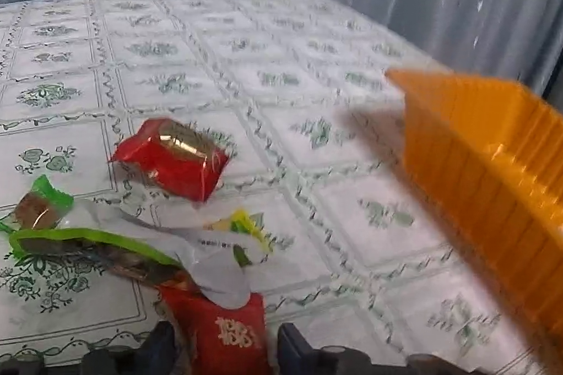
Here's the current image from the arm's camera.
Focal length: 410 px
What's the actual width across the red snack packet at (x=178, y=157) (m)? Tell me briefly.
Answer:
I'd say 0.037 m.
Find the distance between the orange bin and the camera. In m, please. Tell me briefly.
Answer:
I'd say 0.192 m.
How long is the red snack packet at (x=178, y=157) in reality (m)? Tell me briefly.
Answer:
I'd say 0.055 m.
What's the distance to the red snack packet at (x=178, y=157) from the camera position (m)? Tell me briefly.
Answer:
Its depth is about 0.223 m.
